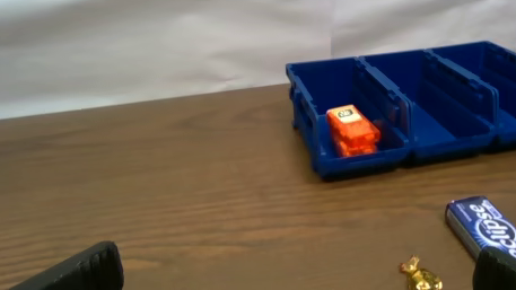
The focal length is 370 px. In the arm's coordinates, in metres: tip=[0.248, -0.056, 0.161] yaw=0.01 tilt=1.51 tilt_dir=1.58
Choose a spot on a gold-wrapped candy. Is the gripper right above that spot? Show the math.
Gold-wrapped candy: pixel (423, 284)
Where the gripper would land: below the picture
Error right in the picture ≈ 0.086 m
Error up in the picture ≈ 0.117 m
Picture right, in the arm's axes = (cos(yaw), sin(yaw)) = (cos(0.01), sin(0.01)) = (1.000, 0.010)
Picture up, in the arm's axes = (-sin(yaw), cos(yaw)) = (-0.010, 1.000)
Move = error right × picture right + error up × picture up = 0.086 × (1.000, 0.010) + 0.117 × (-0.010, 1.000) = (0.085, 0.118) m
Target = tip + move = (0.248, -0.056) + (0.085, 0.118) = (0.333, 0.062) m
Length of the move = √(0.085² + 0.118²) = 0.145 m
Lined up (within 0.02 m)? 0.145 ≥ 0.02, so no
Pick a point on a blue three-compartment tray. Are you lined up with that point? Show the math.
Blue three-compartment tray: pixel (433, 98)
Where the gripper would land: below the picture
Error right in the picture ≈ 0.163 m
Error up in the picture ≈ 0.394 m
Picture right, in the arm's axes = (cos(yaw), sin(yaw)) = (cos(0.01), sin(0.01)) = (1.000, 0.010)
Picture up, in the arm's axes = (-sin(yaw), cos(yaw)) = (-0.010, 1.000)
Move = error right × picture right + error up × picture up = 0.163 × (1.000, 0.010) + 0.394 × (-0.010, 1.000) = (0.159, 0.396) m
Target = tip + move = (0.248, -0.056) + (0.159, 0.396) = (0.407, 0.340) m
Length of the move = √(0.159² + 0.396²) = 0.427 m
Lined up (within 0.02 m)? 0.427 ≥ 0.02, so no
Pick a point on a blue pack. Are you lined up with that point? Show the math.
Blue pack: pixel (495, 233)
Where the gripper would land: below the picture
Error right in the picture ≈ 0.151 m
Error up in the picture ≈ 0.158 m
Picture right, in the arm's axes = (cos(yaw), sin(yaw)) = (cos(0.01), sin(0.01)) = (1.000, 0.010)
Picture up, in the arm's axes = (-sin(yaw), cos(yaw)) = (-0.010, 1.000)
Move = error right × picture right + error up × picture up = 0.151 × (1.000, 0.010) + 0.158 × (-0.010, 1.000) = (0.149, 0.160) m
Target = tip + move = (0.248, -0.056) + (0.149, 0.160) = (0.397, 0.104) m
Length of the move = √(0.149² + 0.160²) = 0.219 m
Lined up (within 0.02 m)? 0.219 ≥ 0.02, so no
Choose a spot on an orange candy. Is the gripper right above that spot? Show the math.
Orange candy: pixel (349, 131)
Where the gripper would land: below the picture
Error right in the picture ≈ 0.043 m
Error up in the picture ≈ 0.285 m
Picture right, in the arm's axes = (cos(yaw), sin(yaw)) = (cos(0.01), sin(0.01)) = (1.000, 0.010)
Picture up, in the arm's axes = (-sin(yaw), cos(yaw)) = (-0.010, 1.000)
Move = error right × picture right + error up × picture up = 0.043 × (1.000, 0.010) + 0.285 × (-0.010, 1.000) = (0.040, 0.285) m
Target = tip + move = (0.248, -0.056) + (0.040, 0.285) = (0.288, 0.229) m
Length of the move = √(0.040² + 0.285²) = 0.288 m
Lined up (within 0.02 m)? 0.288 ≥ 0.02, so no
